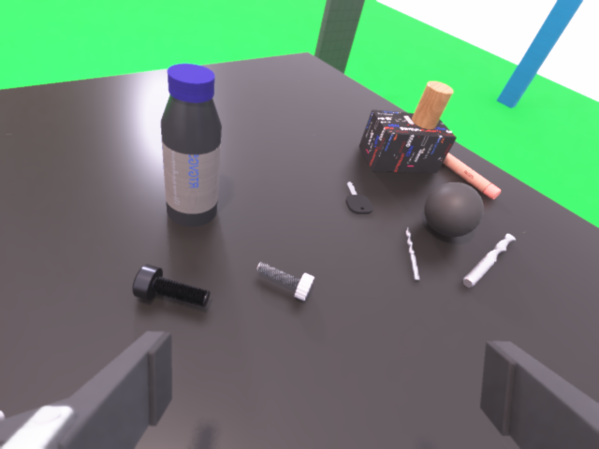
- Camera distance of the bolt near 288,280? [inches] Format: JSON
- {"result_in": 10.8}
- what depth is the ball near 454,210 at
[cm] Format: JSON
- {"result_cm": 33.0}
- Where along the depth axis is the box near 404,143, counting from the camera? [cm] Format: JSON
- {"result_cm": 40.4}
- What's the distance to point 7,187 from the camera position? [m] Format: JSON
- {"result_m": 0.300}
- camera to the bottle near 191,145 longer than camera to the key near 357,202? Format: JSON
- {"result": false}
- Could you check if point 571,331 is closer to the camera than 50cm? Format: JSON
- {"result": true}
